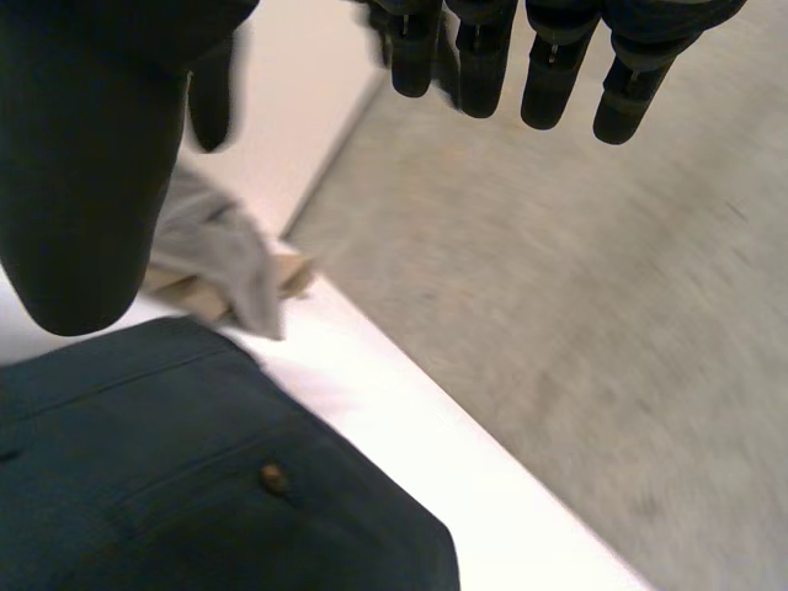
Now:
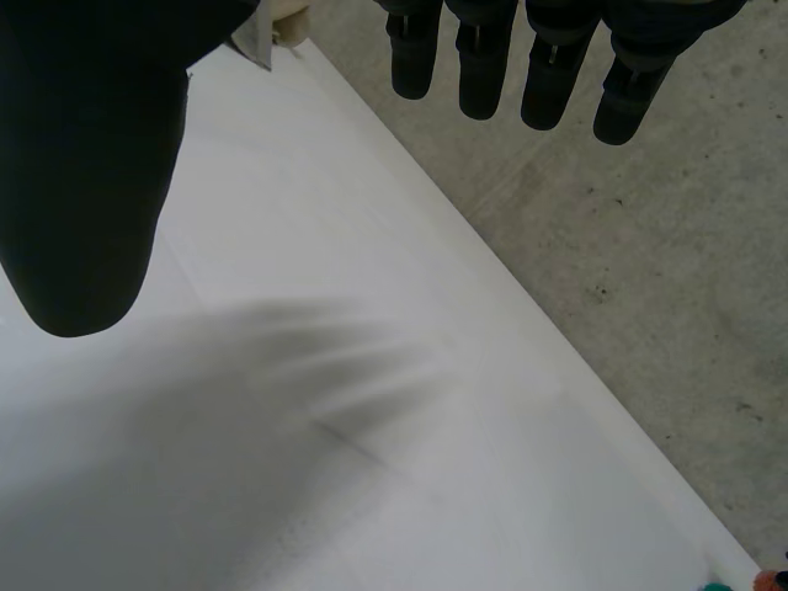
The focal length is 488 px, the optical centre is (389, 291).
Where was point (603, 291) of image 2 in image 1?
[652, 504]
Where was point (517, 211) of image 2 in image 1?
[541, 421]
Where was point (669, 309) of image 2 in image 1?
[731, 523]
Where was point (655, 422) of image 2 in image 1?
out of view
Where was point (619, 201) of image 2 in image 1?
[644, 406]
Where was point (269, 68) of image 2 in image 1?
[281, 336]
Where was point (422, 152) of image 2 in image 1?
[434, 366]
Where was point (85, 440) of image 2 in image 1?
out of view
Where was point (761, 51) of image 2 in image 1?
[739, 256]
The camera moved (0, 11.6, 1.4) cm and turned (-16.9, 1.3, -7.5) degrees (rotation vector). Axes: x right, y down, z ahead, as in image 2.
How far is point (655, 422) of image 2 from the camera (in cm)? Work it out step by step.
Same point in image 1: out of view, so can't triangulate
Depth by eye ≈ 60.4 cm
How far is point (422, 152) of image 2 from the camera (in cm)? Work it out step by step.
Same point in image 1: (434, 366)
Lens distortion: small
With the camera's turn undone = (434, 366) rotated by (16.9, -1.3, 7.5) degrees = (422, 226)
Disparity in y = 226 − 152 = 74 px
Pixels from centre = 226 − 291 = -65 px
Depth = (focal length × move down − pixels from centre × move ahead) ÷ disparity = (488 × 11.6 − (-65) × 1.4) ÷ 74 = (5660.8 − (-91)) ÷ 74 = 5751.8 ÷ 74 = 77.7 cm
